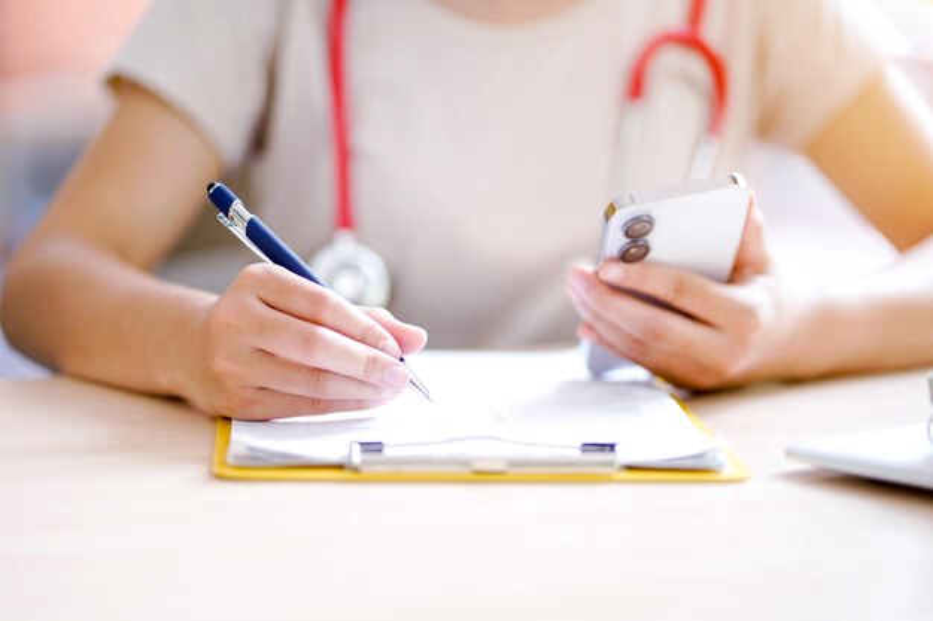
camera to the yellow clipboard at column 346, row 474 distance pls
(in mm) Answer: 815 mm
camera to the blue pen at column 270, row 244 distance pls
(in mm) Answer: 877 mm
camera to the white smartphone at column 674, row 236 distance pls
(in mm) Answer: 917 mm
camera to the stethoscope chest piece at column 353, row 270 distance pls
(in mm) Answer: 1152 mm
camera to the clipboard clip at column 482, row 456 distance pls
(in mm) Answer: 823 mm
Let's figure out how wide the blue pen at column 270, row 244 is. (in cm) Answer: 1.1 cm
